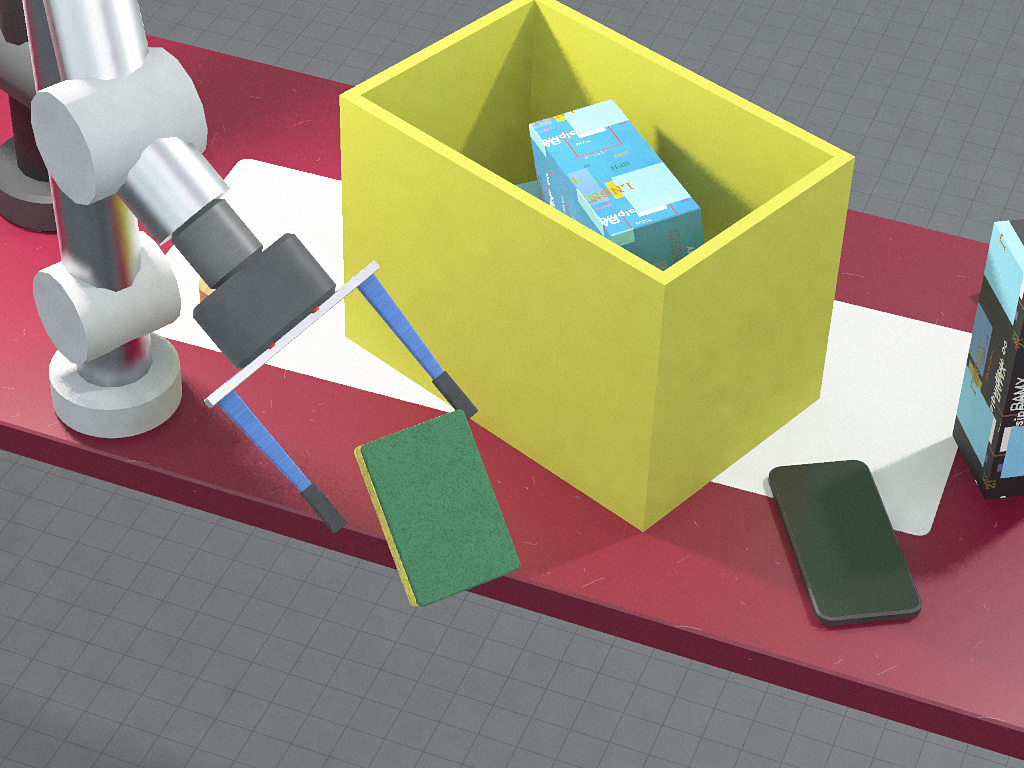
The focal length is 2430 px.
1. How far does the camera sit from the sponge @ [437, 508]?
Around 145 centimeters.
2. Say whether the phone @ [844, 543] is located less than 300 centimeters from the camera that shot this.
Yes
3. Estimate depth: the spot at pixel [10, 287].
I'd say 188 centimeters.
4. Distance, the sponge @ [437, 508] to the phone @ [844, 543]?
The distance is about 36 centimeters.
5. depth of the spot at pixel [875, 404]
The camera is 180 centimeters from the spot at pixel [875, 404].
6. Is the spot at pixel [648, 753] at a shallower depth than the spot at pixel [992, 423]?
No
